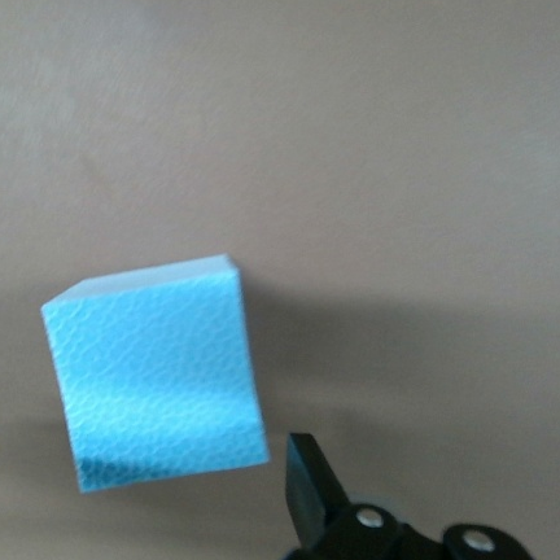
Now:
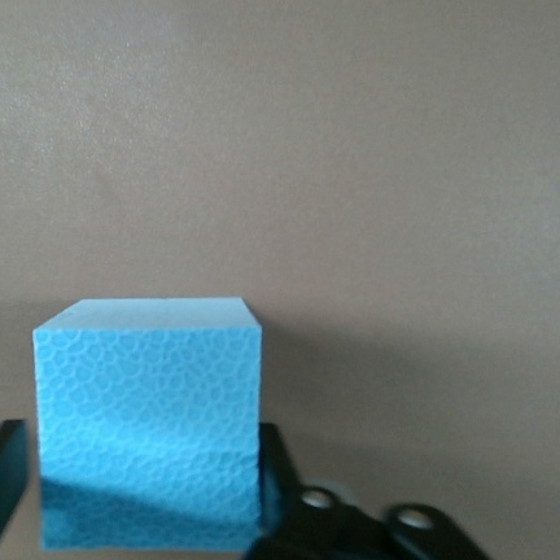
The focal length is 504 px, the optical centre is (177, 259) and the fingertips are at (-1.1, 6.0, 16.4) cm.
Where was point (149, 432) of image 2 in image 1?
[156, 377]
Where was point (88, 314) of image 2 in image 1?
[89, 287]
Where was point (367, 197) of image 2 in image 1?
[334, 159]
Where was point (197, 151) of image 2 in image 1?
[172, 129]
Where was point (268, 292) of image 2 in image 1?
[248, 252]
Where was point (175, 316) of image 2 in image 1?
[163, 276]
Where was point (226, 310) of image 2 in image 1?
[207, 264]
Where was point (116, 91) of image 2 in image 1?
[93, 81]
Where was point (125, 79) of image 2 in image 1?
[100, 69]
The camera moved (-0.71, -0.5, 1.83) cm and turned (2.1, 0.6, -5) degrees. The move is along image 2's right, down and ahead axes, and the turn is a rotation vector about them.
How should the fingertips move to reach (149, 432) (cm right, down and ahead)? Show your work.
Same point in image 1: (156, 377)
Lens distortion: small
With the camera's turn undone = (156, 377) rotated by (-2.1, -0.6, 5) degrees = (139, 394)
Shift in y = 394 - 432 = -38 px
Pixels from centre = 394 - 259 = 135 px
Depth = (focal length * move down - pixels from centre * move ahead) / shift = (504 * (-0.5) - 135 * 1.83) / (-38) = (-252 - 247.05) / (-38) = -499.05 / (-38) = 13.1 cm
Right of the camera = (x - centre x) * depth / focal length = (149 - 177) * 13.1 / 504 = -0.7 cm
Down from the camera = (y - centre y) * depth / focal length = (432 - 259) * 13.1 / 504 = 4.5 cm
Offset = (right, down, depth) - fingertips = (-0.7, 4.5, 13.1) - (-1.1, 6.0, 16.4) = (0.4, -1.5, -3.3) cm
Is that point where the fingertips would close? no
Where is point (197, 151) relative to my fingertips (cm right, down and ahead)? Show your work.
Same point in image 1: (172, 129)
Lens distortion: small
With the camera's turn undone = (172, 129) rotated by (-2.1, -0.6, 5) degrees = (177, 148)
Shift in x = 177 - 197 = -20 px
Pixels from centre = 177 - 177 = 0 px
Depth = (focal length * move right - pixels from centre * move ahead) / shift = (504 * (-0.71) - 0 * 1.83) / (-20) = (-357.84 - 0) / (-20) = -357.84 / (-20) = 17.9 cm
Right of the camera = (x - centre x) * depth / focal length = (197 - 177) * 17.9 / 504 = 0.7 cm
Down from the camera = (y - centre y) * depth / focal length = (151 - 259) * 17.9 / 504 = -3.8 cm
Offset = (right, down, depth) - fingertips = (0.7, -3.8, 17.9) - (-1.1, 6.0, 16.4) = (1.8, -9.8, 1.5) cm
Is that point where the fingertips would close? no
